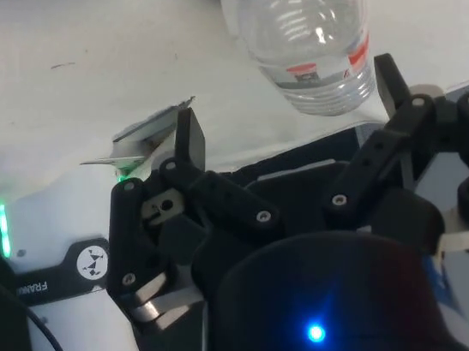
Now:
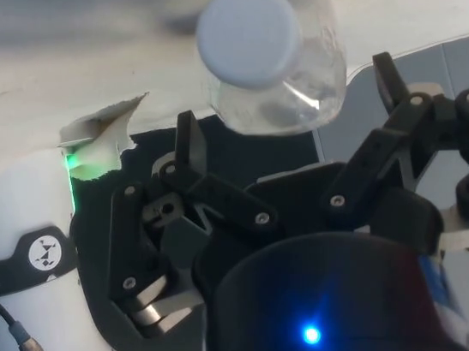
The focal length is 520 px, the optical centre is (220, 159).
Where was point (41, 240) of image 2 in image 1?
[90, 250]
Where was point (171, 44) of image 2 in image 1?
[206, 14]
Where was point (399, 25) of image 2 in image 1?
[439, 30]
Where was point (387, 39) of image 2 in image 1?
[432, 55]
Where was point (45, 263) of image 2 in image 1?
[91, 272]
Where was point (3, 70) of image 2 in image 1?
[55, 25]
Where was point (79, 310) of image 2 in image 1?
[121, 326]
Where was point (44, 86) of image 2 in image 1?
[93, 62]
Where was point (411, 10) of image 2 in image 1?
[447, 5]
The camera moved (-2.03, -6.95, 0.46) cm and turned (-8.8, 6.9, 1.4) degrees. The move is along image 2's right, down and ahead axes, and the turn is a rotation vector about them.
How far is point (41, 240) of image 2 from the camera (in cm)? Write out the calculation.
Match in image 1: (90, 250)
Lens distortion: small
Corrected for the turn = (90, 250) rotated by (8.8, -6.9, -1.4) degrees = (25, 175)
Disparity in y = 175 - 240 = -65 px
Pixels from centre = 175 - 159 = 16 px
Depth = (focal length * move down - pixels from centre * move ahead) / disparity = (520 * (-6.95) - 16 * 0.46) / (-65) = (-3614 - 7.36) / (-65) = -3621.36 / (-65) = 55.7 cm
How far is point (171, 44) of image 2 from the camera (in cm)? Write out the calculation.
Match in image 1: (206, 14)
Lens distortion: small
Corrected for the turn = (206, 14) rotated by (8.8, -6.9, -1.4) degrees = (135, -78)
Disparity in y = -78 - 44 = -122 px
Pixels from centre = -78 - 159 = -237 px
Depth = (focal length * move down - pixels from centre * move ahead) / disparity = (520 * (-6.95) - (-237) * 0.46) / (-122) = (-3614 - (-109.02)) / (-122) = -3504.98 / (-122) = 28.7 cm
